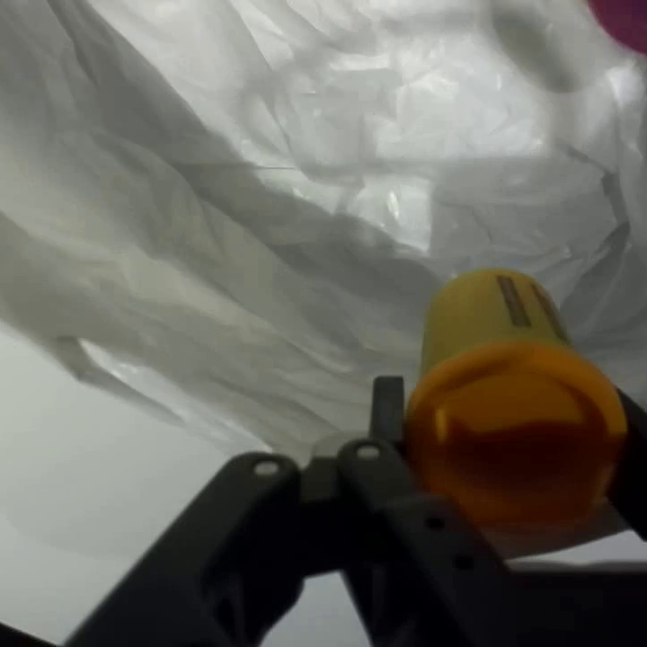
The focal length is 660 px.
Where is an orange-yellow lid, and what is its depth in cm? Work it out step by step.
Location: (514, 419)
Edges: (512, 341), (519, 527)
Size in the image = sqrt((519 - 512)^2 + (527 - 341)^2) = 186 px
True size ≈ 4.3 cm
Distance = focal length * true size / size in the image = 660 * 4.3 / 186 = 15.3 cm
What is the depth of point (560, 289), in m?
0.272
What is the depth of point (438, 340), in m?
0.161
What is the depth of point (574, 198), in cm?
25.1
